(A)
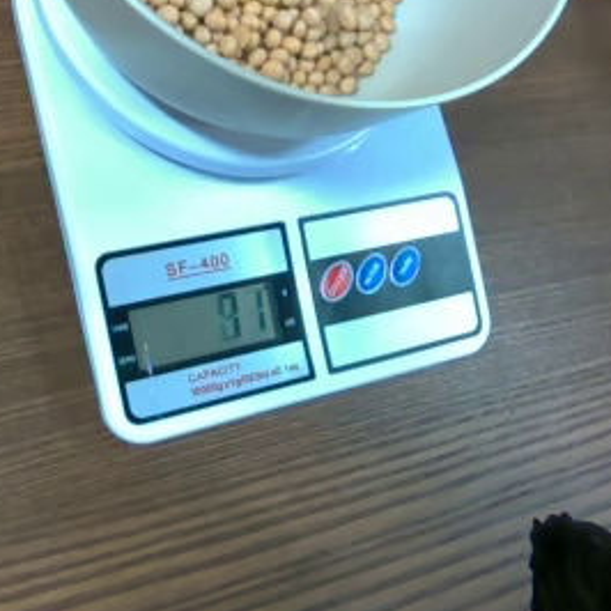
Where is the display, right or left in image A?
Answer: left
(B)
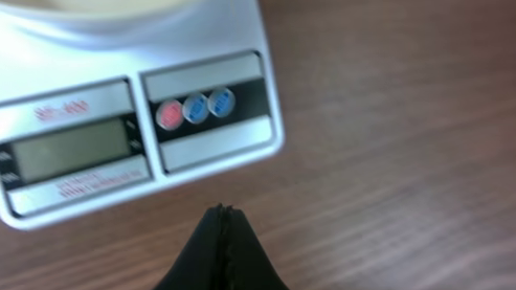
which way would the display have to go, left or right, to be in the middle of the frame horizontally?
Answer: right
